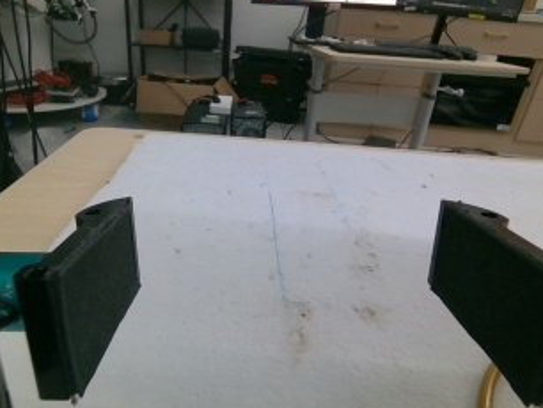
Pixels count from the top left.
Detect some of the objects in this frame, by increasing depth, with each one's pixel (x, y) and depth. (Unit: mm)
- black keyboard: [339, 47], 1506 mm
- black keyboard: [451, 52], 1592 mm
- wooden desk: [345, 109], 1952 mm
- wooden drawer cabinet: [352, 22], 2418 mm
- wooden drawer cabinet: [339, 73], 2496 mm
- cardboard box: [157, 94], 2520 mm
- wooden drawer cabinet: [348, 87], 2530 mm
- black storage case: [277, 78], 2796 mm
- cardboard box: [157, 38], 2890 mm

